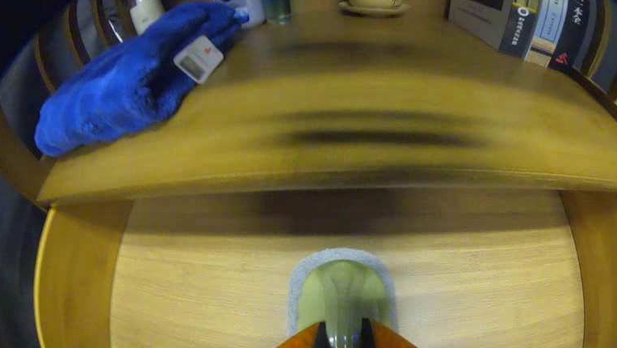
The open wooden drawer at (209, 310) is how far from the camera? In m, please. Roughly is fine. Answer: About 0.19 m
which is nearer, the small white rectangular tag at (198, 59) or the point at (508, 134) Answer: The point at (508, 134)
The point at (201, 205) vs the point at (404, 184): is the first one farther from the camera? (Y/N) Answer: Y
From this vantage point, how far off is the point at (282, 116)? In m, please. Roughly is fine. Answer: About 0.14 m
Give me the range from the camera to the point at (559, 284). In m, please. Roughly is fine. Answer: About 0.14 m
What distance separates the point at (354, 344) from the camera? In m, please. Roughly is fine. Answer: About 0.11 m
